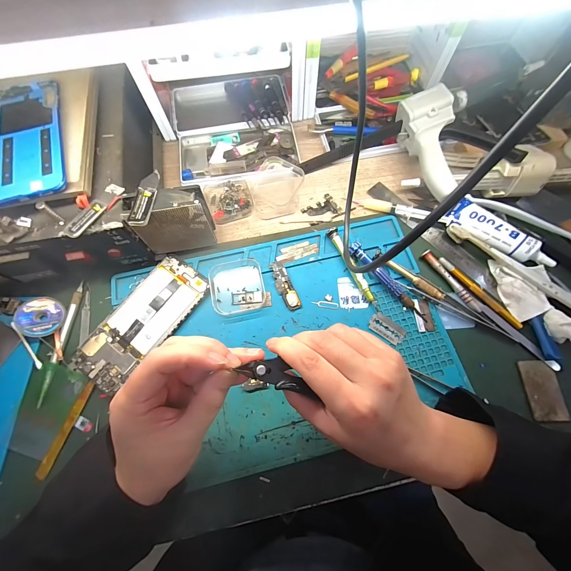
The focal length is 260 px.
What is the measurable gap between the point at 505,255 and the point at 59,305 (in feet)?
1.79

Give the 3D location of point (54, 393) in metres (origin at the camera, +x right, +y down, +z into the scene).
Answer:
(-0.254, 0.118, 0.289)

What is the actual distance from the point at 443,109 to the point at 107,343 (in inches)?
19.66

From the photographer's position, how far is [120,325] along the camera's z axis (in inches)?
11.97

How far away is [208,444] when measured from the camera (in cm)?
27.1

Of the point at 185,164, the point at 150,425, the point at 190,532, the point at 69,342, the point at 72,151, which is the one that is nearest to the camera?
the point at 150,425

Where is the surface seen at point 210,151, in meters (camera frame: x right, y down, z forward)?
(-0.117, -0.209, 0.411)

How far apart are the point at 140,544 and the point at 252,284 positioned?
0.838ft

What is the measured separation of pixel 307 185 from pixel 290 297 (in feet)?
0.59

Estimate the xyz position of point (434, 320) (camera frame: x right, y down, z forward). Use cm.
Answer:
(17.8, 4.1, 31.4)

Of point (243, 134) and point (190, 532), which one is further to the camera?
point (243, 134)

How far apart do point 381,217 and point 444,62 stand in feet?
0.84

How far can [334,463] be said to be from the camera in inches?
10.44

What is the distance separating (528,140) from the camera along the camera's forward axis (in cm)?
38.6

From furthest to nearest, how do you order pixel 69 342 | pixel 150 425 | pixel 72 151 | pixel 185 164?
pixel 185 164, pixel 69 342, pixel 72 151, pixel 150 425

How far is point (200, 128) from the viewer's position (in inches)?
16.01

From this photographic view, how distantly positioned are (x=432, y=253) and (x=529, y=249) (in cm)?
10.2

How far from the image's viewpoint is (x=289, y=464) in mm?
264

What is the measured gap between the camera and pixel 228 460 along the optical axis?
0.27 metres

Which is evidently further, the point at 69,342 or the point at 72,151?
the point at 69,342

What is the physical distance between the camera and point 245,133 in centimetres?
41.9

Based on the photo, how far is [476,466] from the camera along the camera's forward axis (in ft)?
0.66

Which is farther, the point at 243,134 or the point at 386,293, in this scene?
the point at 243,134
